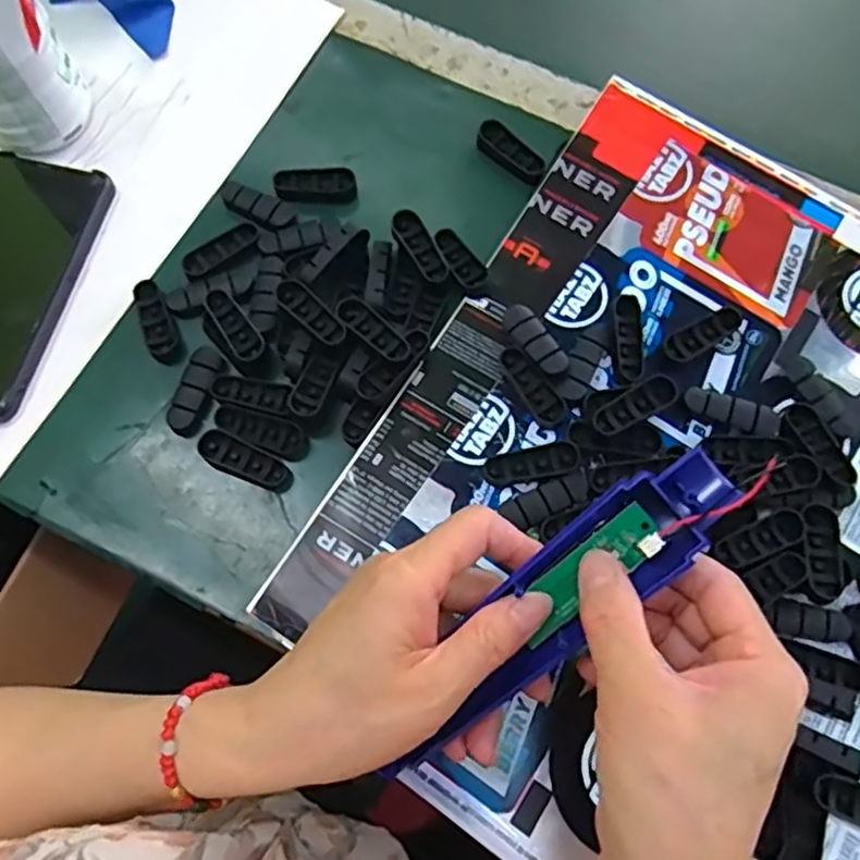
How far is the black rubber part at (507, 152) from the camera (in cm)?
42.4
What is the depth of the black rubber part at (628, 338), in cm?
37.8
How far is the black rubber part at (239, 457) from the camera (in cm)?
36.3
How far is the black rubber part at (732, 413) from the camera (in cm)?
36.3
